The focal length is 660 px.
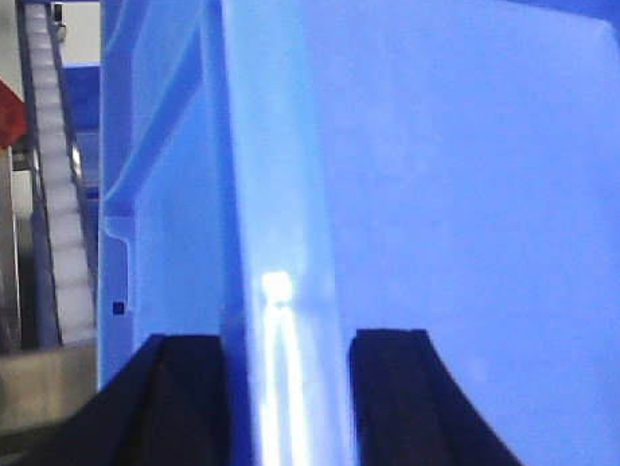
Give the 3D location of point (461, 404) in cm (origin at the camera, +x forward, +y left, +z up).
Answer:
(8.8, -1.9, -2.2)

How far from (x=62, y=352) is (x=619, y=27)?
0.371 metres

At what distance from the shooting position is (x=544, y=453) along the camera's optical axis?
0.294m

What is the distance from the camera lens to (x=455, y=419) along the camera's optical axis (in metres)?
0.085

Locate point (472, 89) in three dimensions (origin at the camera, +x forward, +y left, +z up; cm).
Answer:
(33.7, -8.2, 7.3)

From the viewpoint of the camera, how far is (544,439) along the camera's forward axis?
0.969 feet

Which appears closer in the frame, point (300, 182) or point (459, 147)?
point (300, 182)

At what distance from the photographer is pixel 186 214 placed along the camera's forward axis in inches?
6.78

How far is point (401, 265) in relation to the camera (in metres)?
0.294

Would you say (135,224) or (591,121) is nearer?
(135,224)

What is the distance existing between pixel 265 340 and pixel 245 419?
0.012 metres

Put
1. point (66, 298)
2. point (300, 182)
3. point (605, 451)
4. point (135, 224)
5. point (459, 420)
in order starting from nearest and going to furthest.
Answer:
point (459, 420) < point (300, 182) < point (135, 224) < point (605, 451) < point (66, 298)

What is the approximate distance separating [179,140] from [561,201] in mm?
229

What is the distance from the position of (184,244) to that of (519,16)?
0.867ft

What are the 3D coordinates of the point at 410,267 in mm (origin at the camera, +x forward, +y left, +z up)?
(295, -44, -15)

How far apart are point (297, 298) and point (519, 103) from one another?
0.280 metres

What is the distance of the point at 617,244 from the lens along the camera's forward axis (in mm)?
343

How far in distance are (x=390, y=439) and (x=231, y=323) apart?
0.115ft

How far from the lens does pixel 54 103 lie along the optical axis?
1.919 feet

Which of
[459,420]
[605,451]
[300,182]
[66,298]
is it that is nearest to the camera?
[459,420]

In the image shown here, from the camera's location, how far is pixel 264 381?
9.6 cm

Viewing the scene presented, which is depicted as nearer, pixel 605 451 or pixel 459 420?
pixel 459 420

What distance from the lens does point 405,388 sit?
0.091 m
